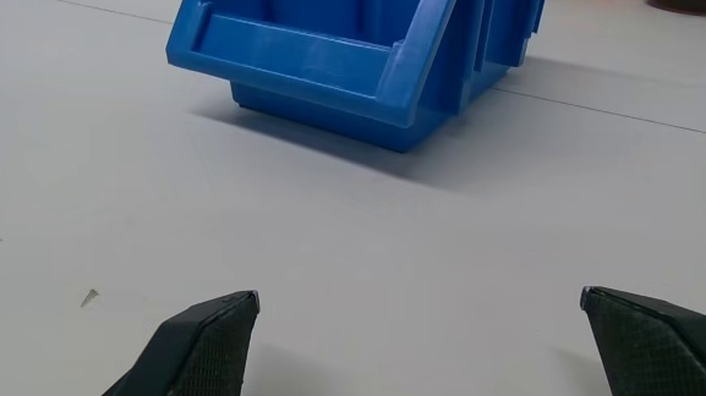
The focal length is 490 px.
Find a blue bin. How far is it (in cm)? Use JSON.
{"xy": [368, 54], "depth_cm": 16.7}
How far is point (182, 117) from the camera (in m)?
0.22
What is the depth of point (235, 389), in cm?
8.6
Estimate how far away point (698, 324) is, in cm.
7.3
